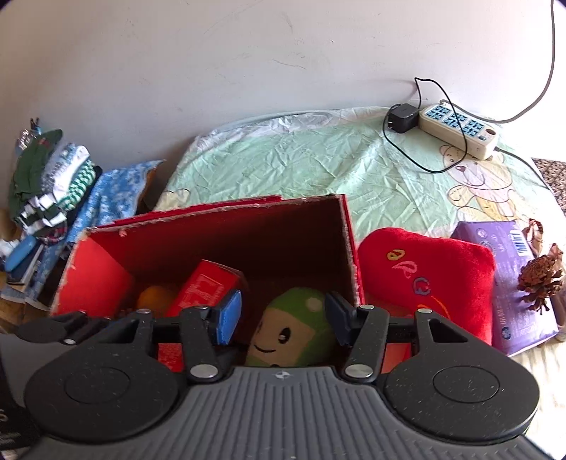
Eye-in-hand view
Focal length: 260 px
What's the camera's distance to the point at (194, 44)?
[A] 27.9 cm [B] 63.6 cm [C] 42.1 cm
[C] 42.1 cm

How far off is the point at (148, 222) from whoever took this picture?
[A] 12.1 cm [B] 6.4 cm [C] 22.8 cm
[C] 22.8 cm

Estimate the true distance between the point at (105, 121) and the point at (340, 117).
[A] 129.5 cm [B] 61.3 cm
[B] 61.3 cm

